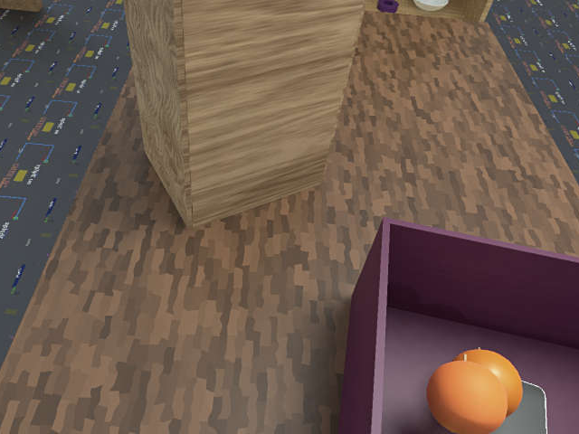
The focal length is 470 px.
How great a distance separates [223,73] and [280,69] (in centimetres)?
8.0

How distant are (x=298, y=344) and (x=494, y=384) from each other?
23.9cm

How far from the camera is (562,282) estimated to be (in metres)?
0.575

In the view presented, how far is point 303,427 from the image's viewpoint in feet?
1.816

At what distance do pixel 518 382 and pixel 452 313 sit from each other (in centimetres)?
13.1

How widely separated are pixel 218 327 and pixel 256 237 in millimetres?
165

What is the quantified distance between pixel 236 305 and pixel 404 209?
0.340 m

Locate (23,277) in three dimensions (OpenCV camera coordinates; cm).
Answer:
(-87.4, 19.8, 151.1)

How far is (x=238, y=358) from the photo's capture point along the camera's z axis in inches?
23.58

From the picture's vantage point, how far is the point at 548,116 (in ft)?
8.195

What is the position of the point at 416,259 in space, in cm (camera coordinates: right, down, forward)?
(15.5, 5.2, 58.9)

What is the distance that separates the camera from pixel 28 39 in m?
2.446

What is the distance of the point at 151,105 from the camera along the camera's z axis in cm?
68.0

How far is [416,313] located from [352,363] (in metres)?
0.162

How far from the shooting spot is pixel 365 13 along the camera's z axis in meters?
1.293

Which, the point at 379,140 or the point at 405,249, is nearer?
the point at 405,249

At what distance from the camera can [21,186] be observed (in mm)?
1766

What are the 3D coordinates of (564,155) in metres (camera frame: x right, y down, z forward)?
(1.280, -0.285, 2.286)

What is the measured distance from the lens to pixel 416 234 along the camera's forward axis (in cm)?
55.8
